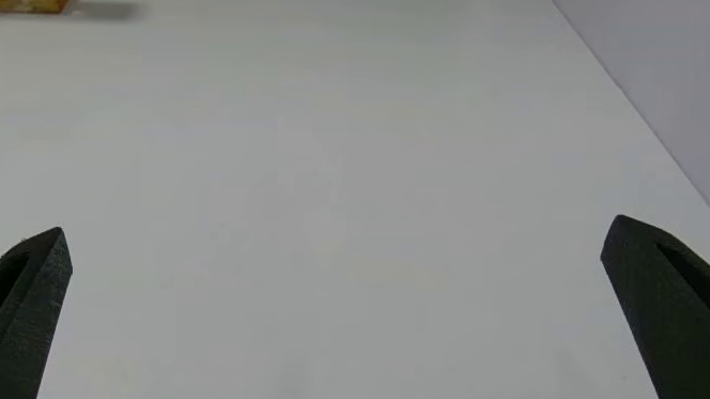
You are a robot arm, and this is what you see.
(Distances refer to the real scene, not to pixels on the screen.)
(1) Measure the point at <247, 369> to the point at <310, 93>, straight line. Tell me briefly.
Solution: Looks like 23.1 centimetres.
(2) What's the camera depth reading for the point at <247, 369>? Tell me briefly.
Solution: Estimated at 25.7 centimetres.
(3) How far is the point at <564, 146> beyond the point at <623, 371> as seen from the camera? Tell me briefly.
Solution: Just about 14.7 centimetres.
(4) quick q: the point at <310, 93> under 20 centimetres from the cam?
Solution: no
(5) what depth is the point at <365, 266> at
Tell me briefly.
Solution: Looks like 31.6 centimetres.
(6) Give me the range from the camera to the point at <579, 131>. Tell me briefly.
Solution: Estimated at 44.7 centimetres.
(7) Report the point-to-point distance between the point at <564, 146> and the point at <365, 266>. Tell me briefly.
Solution: 17.5 centimetres or so.
